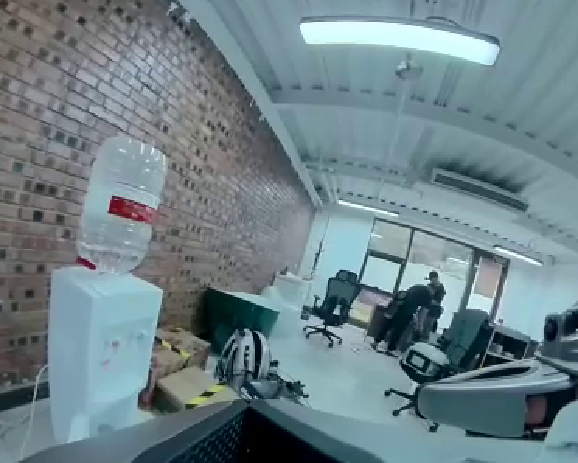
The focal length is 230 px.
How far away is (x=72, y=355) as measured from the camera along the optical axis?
0.44 meters

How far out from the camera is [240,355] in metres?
1.35

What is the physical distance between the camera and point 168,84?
1194 millimetres

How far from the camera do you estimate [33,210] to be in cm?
62.3

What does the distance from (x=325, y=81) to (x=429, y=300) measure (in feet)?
12.06

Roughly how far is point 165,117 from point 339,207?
4496 mm

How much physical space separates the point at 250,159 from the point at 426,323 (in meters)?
4.00

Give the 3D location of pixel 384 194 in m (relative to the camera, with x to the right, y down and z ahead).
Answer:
(1.895, -0.748, 4.738)

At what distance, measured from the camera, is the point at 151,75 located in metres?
1.07

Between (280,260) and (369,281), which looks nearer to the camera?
(280,260)

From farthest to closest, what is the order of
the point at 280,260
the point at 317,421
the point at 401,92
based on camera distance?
the point at 280,260 > the point at 401,92 > the point at 317,421

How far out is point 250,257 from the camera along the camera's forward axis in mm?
2783

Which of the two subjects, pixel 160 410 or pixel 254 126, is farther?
pixel 254 126

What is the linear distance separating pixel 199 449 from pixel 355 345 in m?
4.09

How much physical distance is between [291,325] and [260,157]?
7.192ft

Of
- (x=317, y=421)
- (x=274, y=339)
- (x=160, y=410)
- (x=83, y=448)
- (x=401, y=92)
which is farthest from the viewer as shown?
(x=274, y=339)

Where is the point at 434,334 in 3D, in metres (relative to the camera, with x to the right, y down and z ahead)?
(2.752, 1.756, 3.876)

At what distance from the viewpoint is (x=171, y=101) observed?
4.100 feet

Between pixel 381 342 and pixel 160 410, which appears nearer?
pixel 160 410

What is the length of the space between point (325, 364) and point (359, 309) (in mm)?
2464

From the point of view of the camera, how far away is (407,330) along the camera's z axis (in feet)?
12.68

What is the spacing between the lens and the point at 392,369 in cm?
290.1

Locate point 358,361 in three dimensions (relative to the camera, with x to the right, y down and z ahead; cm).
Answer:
(99.2, 168.5, 286.6)
